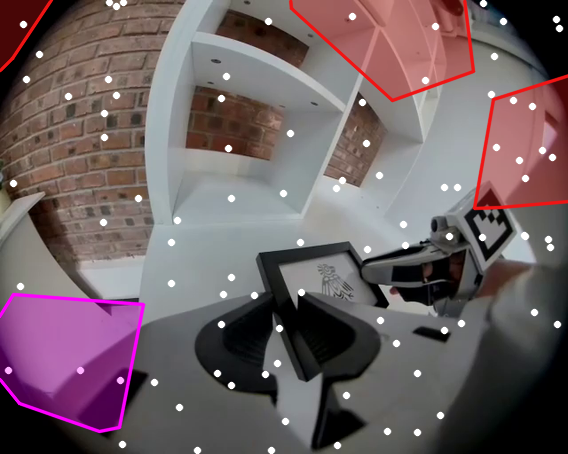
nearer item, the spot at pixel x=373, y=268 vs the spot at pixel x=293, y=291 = spot at pixel x=293, y=291
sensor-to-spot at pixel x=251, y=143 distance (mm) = 432
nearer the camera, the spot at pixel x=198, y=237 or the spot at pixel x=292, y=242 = spot at pixel x=198, y=237
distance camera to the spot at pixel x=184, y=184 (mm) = 256
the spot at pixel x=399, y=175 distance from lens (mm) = 609
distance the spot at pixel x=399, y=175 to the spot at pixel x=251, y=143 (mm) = 813
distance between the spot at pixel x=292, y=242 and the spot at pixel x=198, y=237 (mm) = 156
